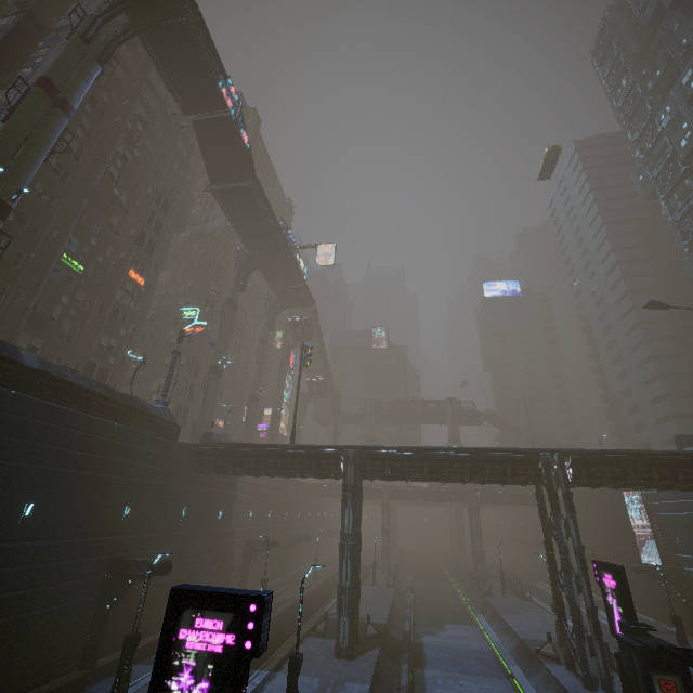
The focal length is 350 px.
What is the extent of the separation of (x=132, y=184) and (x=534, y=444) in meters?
73.4

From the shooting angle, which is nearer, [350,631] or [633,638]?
[633,638]

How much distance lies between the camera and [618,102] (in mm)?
54438

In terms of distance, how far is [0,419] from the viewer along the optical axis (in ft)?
48.0

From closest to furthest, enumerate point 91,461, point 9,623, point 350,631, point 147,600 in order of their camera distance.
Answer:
point 9,623, point 91,461, point 350,631, point 147,600

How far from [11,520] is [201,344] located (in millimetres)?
32049

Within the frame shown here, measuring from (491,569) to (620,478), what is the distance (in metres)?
52.1

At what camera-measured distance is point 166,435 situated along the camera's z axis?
25.2 m

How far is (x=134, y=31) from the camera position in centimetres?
2638

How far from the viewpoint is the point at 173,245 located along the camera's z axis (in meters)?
52.5

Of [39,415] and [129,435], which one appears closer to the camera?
[39,415]

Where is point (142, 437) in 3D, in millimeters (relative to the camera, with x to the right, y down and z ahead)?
(-13153, 5896, 22328)

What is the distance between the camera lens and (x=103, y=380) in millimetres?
31188

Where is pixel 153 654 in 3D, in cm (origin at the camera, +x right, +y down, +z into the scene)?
(-1106, 1763, 1983)

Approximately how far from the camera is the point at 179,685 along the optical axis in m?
7.17

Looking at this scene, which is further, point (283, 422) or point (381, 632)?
point (283, 422)

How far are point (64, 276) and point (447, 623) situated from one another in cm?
4545

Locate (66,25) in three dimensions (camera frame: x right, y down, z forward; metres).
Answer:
(-25.08, -28.77, 31.05)

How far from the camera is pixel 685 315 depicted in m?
54.4

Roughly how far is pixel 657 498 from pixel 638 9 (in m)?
67.8

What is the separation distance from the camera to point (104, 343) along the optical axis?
31344 millimetres

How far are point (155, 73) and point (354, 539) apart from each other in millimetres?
51648

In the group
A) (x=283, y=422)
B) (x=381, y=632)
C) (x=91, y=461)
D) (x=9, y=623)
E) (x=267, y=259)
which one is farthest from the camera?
(x=283, y=422)
